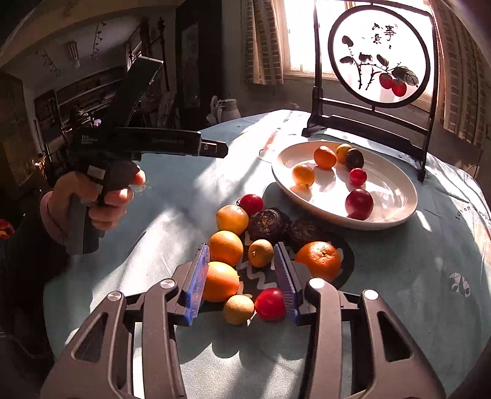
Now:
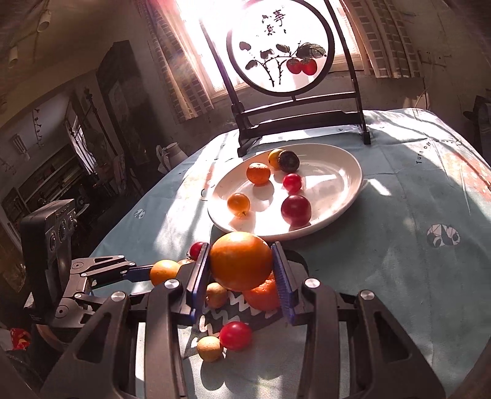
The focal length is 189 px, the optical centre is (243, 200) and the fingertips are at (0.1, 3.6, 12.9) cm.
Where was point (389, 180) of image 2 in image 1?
[432, 219]
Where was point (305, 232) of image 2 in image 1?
[360, 226]
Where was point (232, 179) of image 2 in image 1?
[294, 152]
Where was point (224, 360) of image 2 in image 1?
[247, 327]
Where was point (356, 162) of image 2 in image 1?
[414, 190]
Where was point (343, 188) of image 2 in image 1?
[396, 205]
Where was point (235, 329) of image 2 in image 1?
[276, 295]
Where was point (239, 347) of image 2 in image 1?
[273, 317]
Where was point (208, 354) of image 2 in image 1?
[237, 316]
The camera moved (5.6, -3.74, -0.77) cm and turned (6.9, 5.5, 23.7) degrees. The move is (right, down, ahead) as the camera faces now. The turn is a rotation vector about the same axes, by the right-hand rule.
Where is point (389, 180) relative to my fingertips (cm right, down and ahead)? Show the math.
Same point in image 1: (432, 219)
Lens distortion: too large to triangulate
Estimated depth: about 23.0 cm
Right of the camera: about 23.0 cm
Down from the camera: about -3.1 cm
Offset = (right, down, depth) - fingertips = (23.0, -3.1, 23.0) - (0.1, 3.6, 12.9) = (22.9, -6.7, 10.1) cm
Would the fingertips close on that exact spot? no
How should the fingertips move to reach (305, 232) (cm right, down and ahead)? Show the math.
Same point in image 1: (360, 226)
Lens distortion: too large to triangulate
Estimated depth: about 19.1 cm
Right of the camera: about 6.6 cm
Down from the camera: about 3.4 cm
Offset = (right, down, depth) - fingertips = (6.6, 3.4, 19.1) - (0.1, 3.6, 12.9) = (6.5, -0.2, 6.2) cm
Would the fingertips close on that exact spot? no
